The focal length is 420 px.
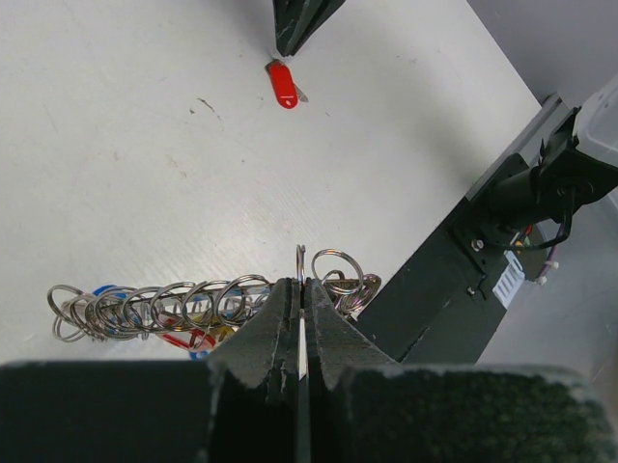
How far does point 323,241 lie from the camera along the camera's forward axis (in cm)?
39.4

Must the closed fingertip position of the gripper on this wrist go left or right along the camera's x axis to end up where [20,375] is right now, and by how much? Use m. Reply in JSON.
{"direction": "left", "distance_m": 0.021}

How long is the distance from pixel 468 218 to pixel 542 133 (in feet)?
0.791

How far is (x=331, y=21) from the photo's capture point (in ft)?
1.608

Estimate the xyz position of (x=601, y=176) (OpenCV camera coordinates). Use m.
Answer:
(0.276, -0.052, 0.394)

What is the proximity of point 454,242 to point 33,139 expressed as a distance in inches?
16.23

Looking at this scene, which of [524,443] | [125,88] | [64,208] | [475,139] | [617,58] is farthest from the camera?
[617,58]

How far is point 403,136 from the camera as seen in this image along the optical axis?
0.490 meters

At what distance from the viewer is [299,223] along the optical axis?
1.269 feet

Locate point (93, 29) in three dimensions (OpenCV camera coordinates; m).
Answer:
(-0.180, -0.169, 0.347)

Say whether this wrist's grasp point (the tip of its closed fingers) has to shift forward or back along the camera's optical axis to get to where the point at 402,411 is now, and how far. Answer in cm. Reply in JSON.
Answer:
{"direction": "back", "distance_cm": 11.8}

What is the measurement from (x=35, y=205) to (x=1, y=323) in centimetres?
8.1

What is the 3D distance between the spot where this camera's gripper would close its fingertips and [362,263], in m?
0.265

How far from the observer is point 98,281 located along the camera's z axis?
29.2 centimetres

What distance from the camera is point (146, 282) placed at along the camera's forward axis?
30.7 centimetres

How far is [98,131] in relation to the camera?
1.062ft

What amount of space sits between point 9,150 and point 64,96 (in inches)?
2.34

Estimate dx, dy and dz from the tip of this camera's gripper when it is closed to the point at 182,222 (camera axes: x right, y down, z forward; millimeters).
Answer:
(-99, -27, 185)

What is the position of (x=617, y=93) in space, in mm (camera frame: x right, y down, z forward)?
(255, -114, 344)

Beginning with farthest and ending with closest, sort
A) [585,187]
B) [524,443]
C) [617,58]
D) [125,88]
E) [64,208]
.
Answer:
1. [617,58]
2. [585,187]
3. [125,88]
4. [64,208]
5. [524,443]

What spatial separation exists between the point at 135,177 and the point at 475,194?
38.8 cm

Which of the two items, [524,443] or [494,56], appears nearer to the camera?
[524,443]

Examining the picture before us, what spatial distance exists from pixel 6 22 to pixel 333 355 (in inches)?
14.95

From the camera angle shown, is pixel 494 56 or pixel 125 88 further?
pixel 494 56

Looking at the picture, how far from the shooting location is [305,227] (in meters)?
0.388

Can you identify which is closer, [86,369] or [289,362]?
[86,369]

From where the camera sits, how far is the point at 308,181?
0.406m
